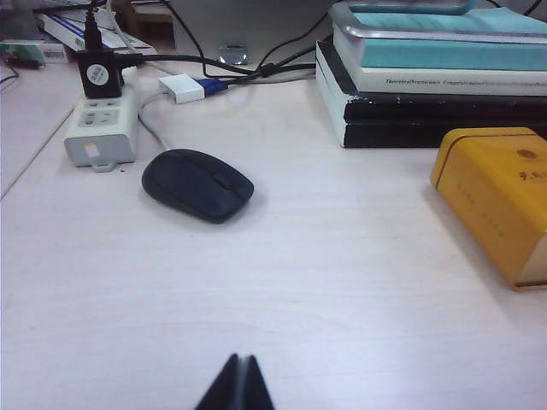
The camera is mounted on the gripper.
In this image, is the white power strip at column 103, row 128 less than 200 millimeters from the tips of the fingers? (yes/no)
No
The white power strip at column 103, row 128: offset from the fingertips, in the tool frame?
Left by 158 millimeters / down by 33 millimeters / forward by 286 millimeters
